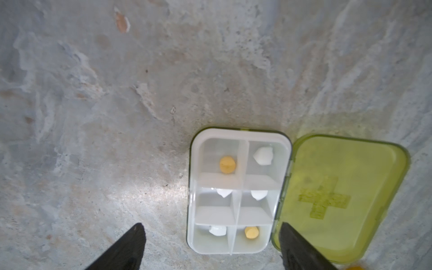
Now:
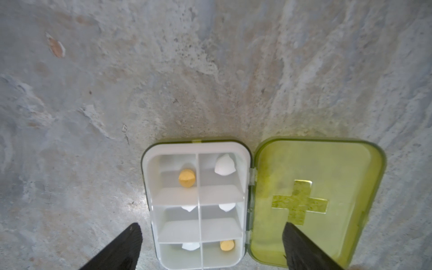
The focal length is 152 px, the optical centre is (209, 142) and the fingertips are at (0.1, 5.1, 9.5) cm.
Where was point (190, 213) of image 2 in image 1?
[224, 199]
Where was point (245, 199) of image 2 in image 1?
[280, 189]
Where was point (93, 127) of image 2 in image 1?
[142, 105]
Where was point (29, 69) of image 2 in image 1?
[89, 40]
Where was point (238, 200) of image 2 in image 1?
[273, 189]
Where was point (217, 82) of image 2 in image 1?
[268, 77]
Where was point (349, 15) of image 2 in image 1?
[389, 33]
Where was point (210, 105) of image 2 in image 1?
[257, 98]
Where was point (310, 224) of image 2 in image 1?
[329, 218]
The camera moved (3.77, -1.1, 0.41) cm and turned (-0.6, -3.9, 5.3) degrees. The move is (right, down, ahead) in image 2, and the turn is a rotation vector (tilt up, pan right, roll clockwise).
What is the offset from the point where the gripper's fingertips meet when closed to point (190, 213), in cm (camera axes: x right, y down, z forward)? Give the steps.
Same point in image 1: (224, 199)
Lens distortion: small
With the camera's turn undone = (224, 199) rotated by (0.6, 3.9, -5.3) degrees = (240, 196)
Parallax in x = 240 - 190 = 50 px
Pixels from centre = 240 - 209 = 31 px
Depth = (focal length × move right - pixels from centre × move ahead) / parallax = (152 × 3.77 - 31 × 0.41) / 50 = (573.04 - 12.71) / 50 = 560.33 / 50 = 11.2 cm
Right of the camera ≈ -1.4 cm
Down from the camera ≈ 4.8 cm
Offset = (right, down, depth) - fingertips = (-1.4, 4.8, 11.2) - (0.1, 5.1, 9.5) = (-1.5, -0.3, 1.7) cm
Between the fingers? no
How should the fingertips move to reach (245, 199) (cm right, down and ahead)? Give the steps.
Same point in image 1: (280, 189)
Lens distortion: small
With the camera's turn undone = (280, 189) rotated by (0.6, 3.9, -5.3) degrees = (297, 181)
Parallax in x = 297 - 245 = 52 px
Pixels from centre = 297 - 209 = 88 px
Depth = (focal length × move right - pixels from centre × move ahead) / parallax = (152 × 3.77 - 88 × 0.41) / 52 = (573.04 - 36.08) / 52 = 536.96 / 52 = 10.3 cm
Right of the camera ≈ 2.5 cm
Down from the camera ≈ 3.6 cm
Offset = (right, down, depth) - fingertips = (2.5, 3.6, 10.3) - (0.1, 5.1, 9.5) = (2.4, -1.5, 0.8) cm
Between the fingers? maybe
